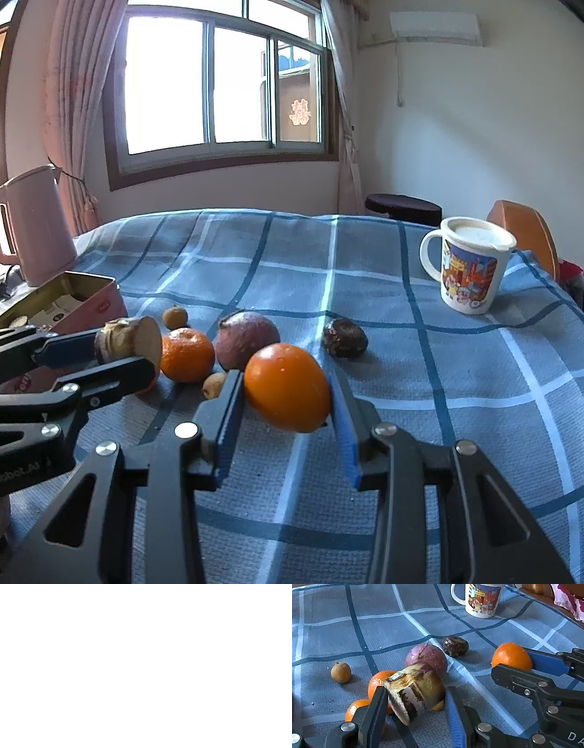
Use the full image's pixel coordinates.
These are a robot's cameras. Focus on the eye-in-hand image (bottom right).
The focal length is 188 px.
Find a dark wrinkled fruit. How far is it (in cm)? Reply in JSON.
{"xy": [455, 646], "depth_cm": 26.3}
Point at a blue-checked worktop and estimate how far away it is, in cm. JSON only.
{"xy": [327, 622], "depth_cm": 31.8}
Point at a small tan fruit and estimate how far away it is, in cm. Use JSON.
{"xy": [341, 672], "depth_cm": 20.5}
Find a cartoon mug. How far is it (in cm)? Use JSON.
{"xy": [482, 596], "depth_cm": 37.0}
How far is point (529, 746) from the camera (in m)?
0.06
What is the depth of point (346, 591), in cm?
36.9
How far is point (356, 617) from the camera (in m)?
0.34
